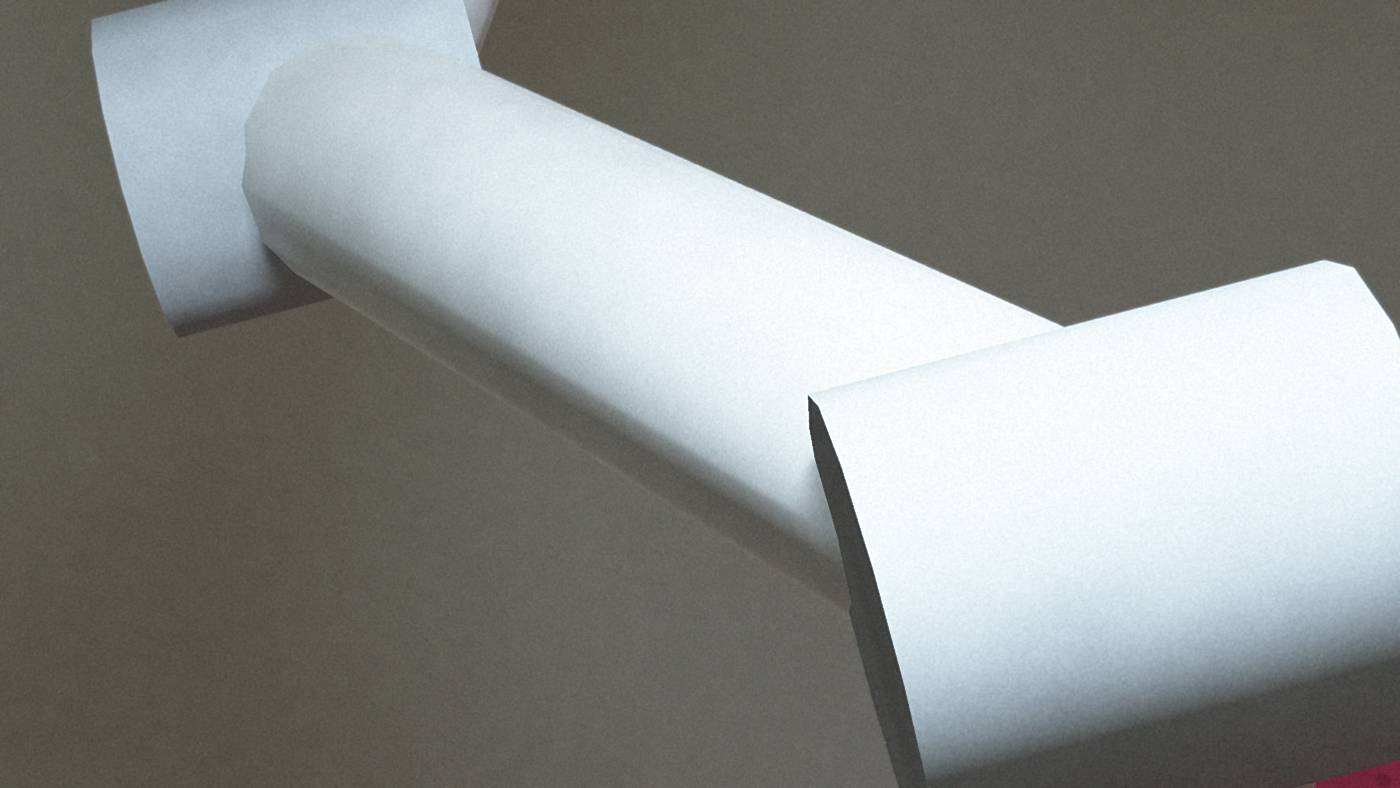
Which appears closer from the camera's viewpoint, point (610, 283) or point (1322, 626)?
point (1322, 626)

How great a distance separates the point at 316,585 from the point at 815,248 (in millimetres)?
1226

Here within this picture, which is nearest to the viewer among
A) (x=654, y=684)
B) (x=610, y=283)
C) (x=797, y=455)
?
(x=797, y=455)

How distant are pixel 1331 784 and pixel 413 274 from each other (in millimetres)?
386

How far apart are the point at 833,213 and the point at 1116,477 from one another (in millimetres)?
1403

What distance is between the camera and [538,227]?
67.2 centimetres

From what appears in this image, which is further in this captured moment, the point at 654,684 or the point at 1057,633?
the point at 654,684

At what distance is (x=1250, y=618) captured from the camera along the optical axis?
1.673 ft

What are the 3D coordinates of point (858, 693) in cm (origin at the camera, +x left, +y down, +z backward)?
(-8.5, 16.0, -174.6)

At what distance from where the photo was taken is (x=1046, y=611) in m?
0.51

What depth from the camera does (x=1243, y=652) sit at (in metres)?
0.51

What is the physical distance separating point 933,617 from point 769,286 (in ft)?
0.39

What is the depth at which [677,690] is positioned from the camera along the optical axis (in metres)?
1.76

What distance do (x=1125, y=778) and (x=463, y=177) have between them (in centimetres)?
24.2

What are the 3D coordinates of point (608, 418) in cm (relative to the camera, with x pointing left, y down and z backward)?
(1.8, 0.5, -64.2)

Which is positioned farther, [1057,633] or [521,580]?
[521,580]

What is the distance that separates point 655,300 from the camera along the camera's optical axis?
63.0 cm

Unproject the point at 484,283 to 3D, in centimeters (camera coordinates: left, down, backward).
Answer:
(4.5, -2.3, -68.2)

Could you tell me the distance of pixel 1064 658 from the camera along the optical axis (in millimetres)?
508

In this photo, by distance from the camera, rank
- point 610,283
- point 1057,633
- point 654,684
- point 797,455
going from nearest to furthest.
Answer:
point 1057,633
point 797,455
point 610,283
point 654,684

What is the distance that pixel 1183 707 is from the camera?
1.684 feet

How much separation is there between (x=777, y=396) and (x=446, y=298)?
130mm

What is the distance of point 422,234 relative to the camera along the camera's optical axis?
0.71 meters
